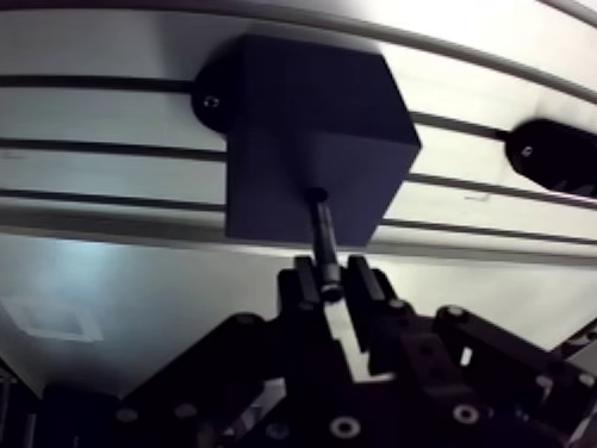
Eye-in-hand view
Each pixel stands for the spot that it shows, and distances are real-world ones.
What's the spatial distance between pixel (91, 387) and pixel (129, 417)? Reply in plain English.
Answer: Measured point to point, pixel (91, 387) and pixel (129, 417) are 60.1 cm apart.
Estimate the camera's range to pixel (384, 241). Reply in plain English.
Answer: Pixel (384, 241) is at a depth of 36.0 cm.
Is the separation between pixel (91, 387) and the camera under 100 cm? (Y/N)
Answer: Y
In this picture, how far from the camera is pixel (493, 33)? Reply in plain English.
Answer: The camera is separated from pixel (493, 33) by 21.4 cm.
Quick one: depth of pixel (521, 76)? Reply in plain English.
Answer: Pixel (521, 76) is at a depth of 24.0 cm.
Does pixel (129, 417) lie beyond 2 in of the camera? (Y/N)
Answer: Y
